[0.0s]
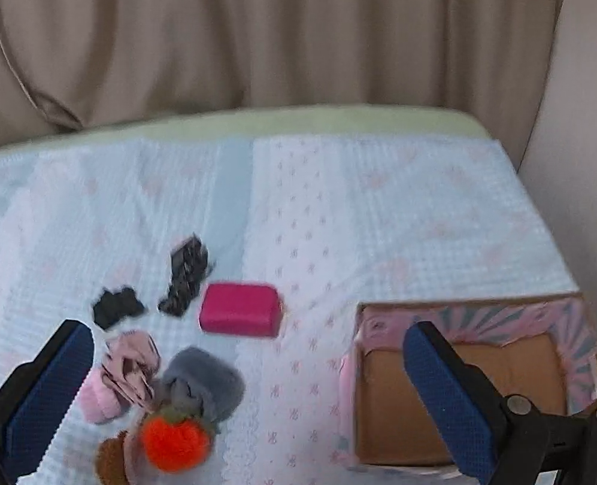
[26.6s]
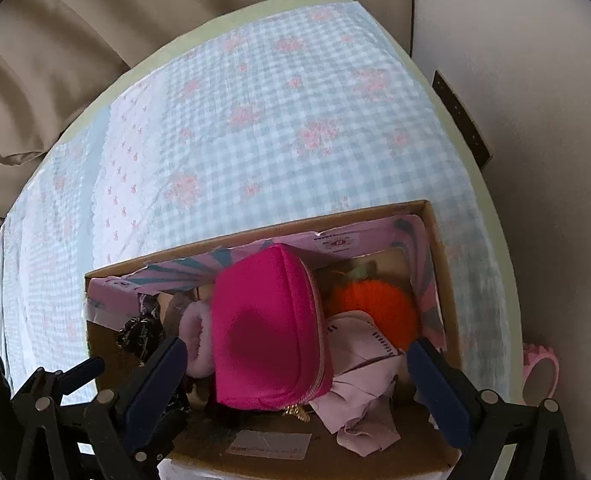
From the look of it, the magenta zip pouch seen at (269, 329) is 13.0 centimeters from the camera.
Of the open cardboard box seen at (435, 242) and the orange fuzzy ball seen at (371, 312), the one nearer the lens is the open cardboard box.
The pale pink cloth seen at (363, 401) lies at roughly 14.7 centimeters from the camera.
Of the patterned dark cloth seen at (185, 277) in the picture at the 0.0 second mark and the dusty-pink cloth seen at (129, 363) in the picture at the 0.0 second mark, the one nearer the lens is the dusty-pink cloth.
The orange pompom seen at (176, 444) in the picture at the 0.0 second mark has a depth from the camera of 33.7 centimeters.
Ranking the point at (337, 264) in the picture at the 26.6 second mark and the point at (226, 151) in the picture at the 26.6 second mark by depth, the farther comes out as the point at (226, 151) in the picture at the 26.6 second mark.
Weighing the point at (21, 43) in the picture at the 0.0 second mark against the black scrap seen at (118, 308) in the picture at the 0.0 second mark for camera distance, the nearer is the black scrap seen at (118, 308) in the picture at the 0.0 second mark.
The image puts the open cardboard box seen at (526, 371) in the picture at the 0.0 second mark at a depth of 39.7 centimeters.
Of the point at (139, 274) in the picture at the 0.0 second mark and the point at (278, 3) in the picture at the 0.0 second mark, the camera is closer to the point at (139, 274) in the picture at the 0.0 second mark.
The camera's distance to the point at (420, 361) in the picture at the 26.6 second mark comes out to 8.8 centimeters.
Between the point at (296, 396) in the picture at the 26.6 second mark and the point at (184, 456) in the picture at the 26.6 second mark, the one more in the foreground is the point at (296, 396) in the picture at the 26.6 second mark.
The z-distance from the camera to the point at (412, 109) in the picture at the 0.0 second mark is 82.3 centimeters.
